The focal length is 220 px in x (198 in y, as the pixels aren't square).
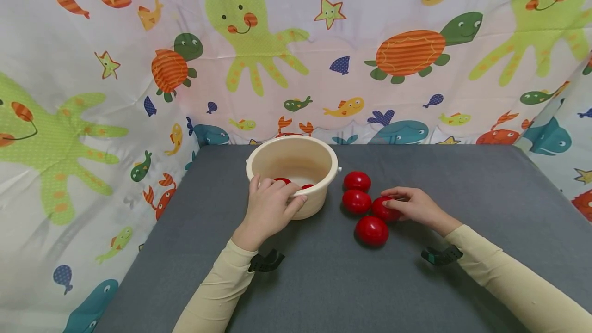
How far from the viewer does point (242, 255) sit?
35.1 centimetres

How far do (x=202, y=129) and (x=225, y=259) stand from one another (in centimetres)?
55.6

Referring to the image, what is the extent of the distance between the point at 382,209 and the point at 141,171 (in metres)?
0.569

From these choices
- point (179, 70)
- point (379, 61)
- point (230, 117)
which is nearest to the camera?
point (379, 61)

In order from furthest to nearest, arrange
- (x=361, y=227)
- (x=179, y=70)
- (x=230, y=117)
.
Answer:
(x=230, y=117) > (x=179, y=70) > (x=361, y=227)

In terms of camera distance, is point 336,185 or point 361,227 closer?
point 361,227

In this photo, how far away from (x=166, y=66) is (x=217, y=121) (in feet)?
0.682

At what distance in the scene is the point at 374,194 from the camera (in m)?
0.568

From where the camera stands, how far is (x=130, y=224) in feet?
1.611

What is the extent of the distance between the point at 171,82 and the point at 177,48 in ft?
0.336

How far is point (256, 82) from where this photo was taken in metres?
0.613

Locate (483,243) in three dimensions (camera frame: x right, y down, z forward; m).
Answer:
(0.301, 0.137, 0.358)

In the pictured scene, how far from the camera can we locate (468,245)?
1.201 ft

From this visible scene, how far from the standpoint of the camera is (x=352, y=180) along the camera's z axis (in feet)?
1.906

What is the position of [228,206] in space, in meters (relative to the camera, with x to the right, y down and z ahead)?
(-0.181, 0.121, 0.615)

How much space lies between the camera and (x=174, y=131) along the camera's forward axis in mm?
624

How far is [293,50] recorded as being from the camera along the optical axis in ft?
1.745

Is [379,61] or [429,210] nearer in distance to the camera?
[429,210]

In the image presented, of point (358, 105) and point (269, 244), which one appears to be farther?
point (358, 105)

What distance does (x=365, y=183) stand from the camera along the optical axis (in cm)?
57.1

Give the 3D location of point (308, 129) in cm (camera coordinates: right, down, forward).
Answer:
(4.4, -13.0, 71.4)

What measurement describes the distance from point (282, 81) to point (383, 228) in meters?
0.468

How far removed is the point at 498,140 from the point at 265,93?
0.713 m
